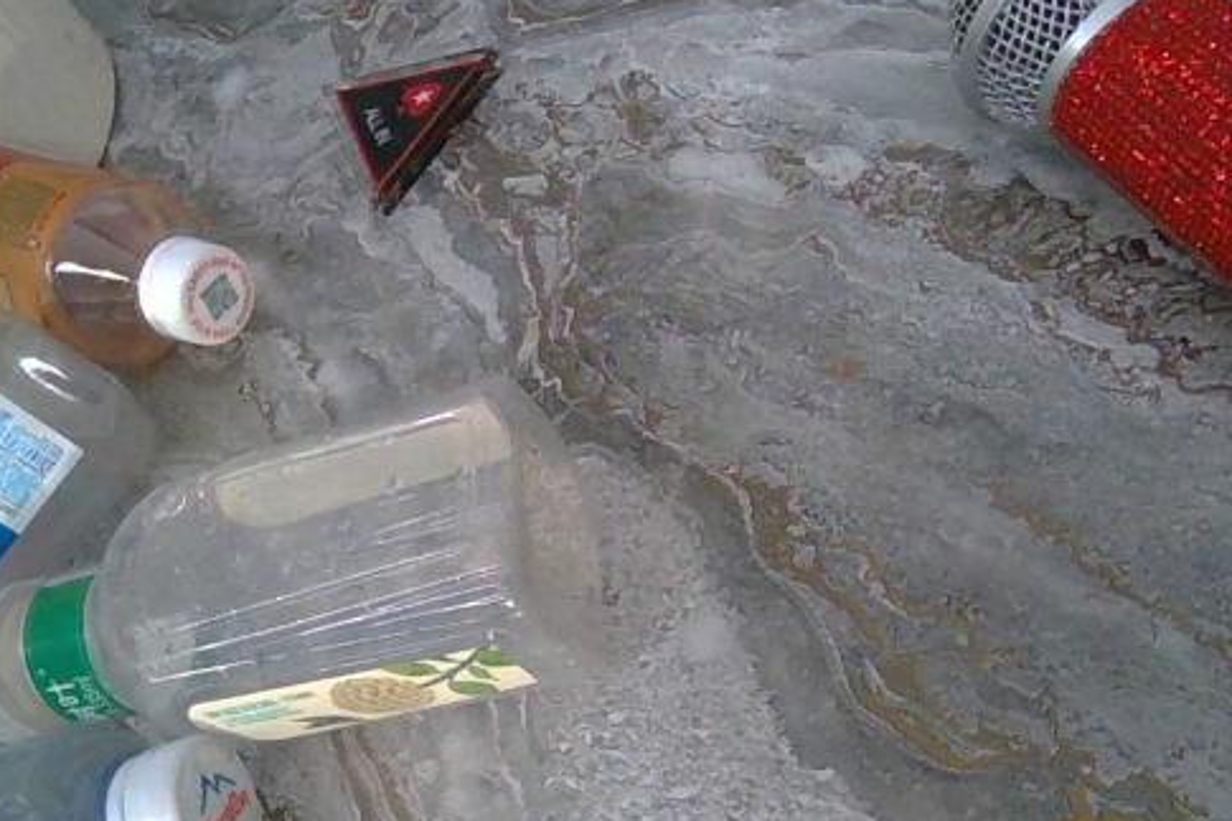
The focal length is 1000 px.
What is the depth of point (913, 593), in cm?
21.2
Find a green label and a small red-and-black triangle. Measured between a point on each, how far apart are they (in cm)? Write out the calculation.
Green label: pixel (64, 677), depth ≈ 23.1 cm
Small red-and-black triangle: pixel (402, 113), depth ≈ 33.1 cm
Offset across the image ≈ 18.4 cm
Depth offset = 33.1 − 23.1 = 10.0 cm
Straight-line distance = √(offset across the image² + depth offset²) = √(18.4² + 10.0²) = 20.9 cm
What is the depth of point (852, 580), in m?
0.22
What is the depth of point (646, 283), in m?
0.27
